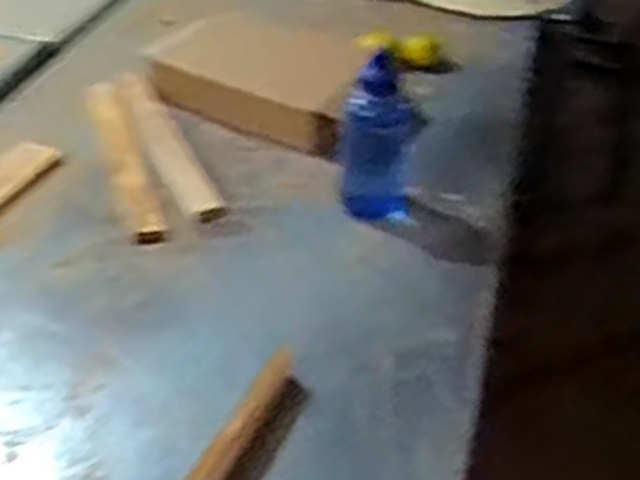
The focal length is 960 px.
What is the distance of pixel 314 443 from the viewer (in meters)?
1.075

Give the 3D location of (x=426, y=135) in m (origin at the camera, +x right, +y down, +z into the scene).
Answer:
(0.165, -0.162, 1.478)

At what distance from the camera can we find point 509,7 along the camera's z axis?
2.194 m

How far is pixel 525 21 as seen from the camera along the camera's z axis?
206.8 centimetres

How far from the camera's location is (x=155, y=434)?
1.094m

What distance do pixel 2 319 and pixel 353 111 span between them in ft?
1.913

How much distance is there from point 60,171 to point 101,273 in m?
0.278

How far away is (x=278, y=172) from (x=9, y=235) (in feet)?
1.359

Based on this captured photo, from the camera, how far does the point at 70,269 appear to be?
1.333 m

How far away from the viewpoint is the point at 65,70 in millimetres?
1798

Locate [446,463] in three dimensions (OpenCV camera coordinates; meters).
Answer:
(0.141, 0.248, 1.069)

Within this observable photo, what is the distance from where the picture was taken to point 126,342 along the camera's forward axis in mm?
1214

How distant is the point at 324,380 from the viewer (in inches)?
44.72

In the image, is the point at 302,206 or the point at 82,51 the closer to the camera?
the point at 302,206

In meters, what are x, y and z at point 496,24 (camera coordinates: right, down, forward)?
(0.388, -0.474, 2.094)

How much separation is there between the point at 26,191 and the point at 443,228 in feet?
2.091

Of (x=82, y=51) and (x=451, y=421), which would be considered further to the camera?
(x=82, y=51)

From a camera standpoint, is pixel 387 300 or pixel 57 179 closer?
pixel 387 300

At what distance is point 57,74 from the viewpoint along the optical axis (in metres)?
1.787

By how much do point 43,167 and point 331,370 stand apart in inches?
25.38

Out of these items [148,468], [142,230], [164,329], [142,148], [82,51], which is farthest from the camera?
[82,51]

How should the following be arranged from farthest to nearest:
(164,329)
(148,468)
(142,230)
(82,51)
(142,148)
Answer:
(82,51), (142,148), (142,230), (164,329), (148,468)

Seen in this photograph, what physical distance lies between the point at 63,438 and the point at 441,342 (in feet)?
1.534
